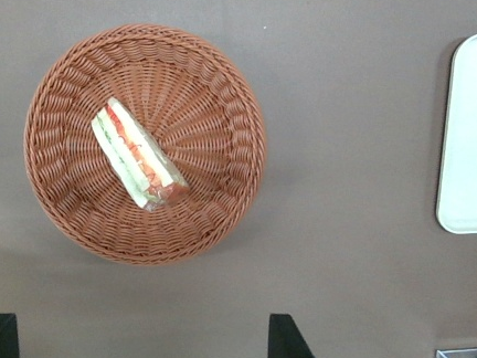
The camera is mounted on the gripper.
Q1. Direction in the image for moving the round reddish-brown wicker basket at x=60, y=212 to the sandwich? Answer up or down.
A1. Up.

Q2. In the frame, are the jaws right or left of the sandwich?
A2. Right.

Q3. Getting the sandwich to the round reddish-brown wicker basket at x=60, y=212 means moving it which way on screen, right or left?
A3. Left.

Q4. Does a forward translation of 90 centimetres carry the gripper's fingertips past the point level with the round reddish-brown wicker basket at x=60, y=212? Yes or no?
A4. Yes.

